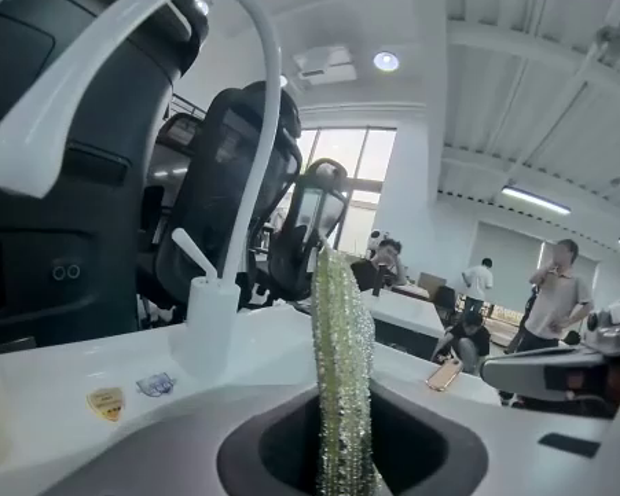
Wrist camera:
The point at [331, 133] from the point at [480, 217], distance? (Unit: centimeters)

443.9 cm

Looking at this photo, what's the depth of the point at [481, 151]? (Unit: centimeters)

238.3 cm

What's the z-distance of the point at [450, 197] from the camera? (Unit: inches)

152.5 in

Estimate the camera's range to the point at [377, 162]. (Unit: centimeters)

501.4 cm

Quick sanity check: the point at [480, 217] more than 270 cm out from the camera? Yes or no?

Yes

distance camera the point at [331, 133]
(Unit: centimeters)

566.3 cm

